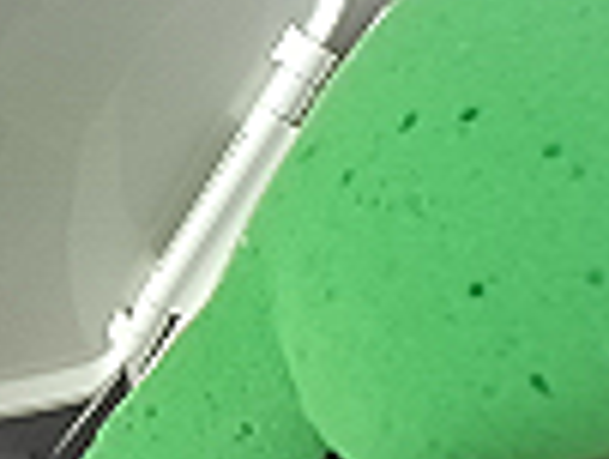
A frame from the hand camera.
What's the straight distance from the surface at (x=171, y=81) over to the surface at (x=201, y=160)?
The 3D distance between the surface at (x=171, y=81) and the surface at (x=201, y=160) comes to 44mm.
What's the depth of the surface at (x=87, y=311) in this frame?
The camera is separated from the surface at (x=87, y=311) by 305mm.
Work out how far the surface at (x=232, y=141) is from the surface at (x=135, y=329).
distance from the surface at (x=232, y=141) to the surface at (x=135, y=329) is roughly 123mm
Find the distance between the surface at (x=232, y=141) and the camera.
The depth at the surface at (x=232, y=141) is 289mm.
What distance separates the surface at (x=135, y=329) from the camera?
Seen from the camera, the surface at (x=135, y=329) lies at a depth of 306mm.
